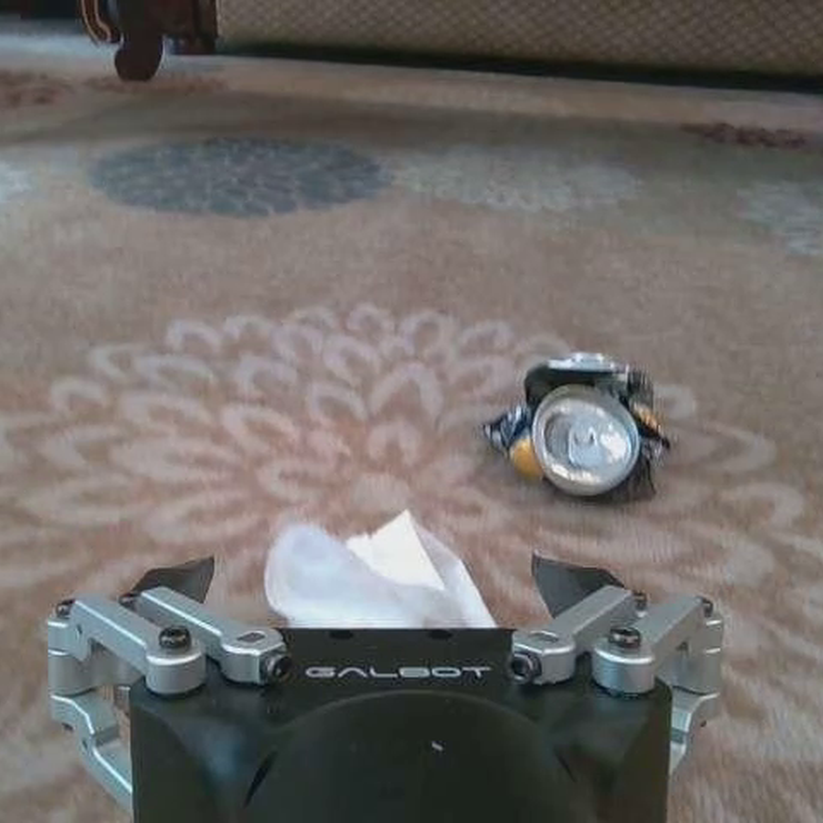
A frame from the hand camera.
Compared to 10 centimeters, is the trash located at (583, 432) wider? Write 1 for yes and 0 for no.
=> 0
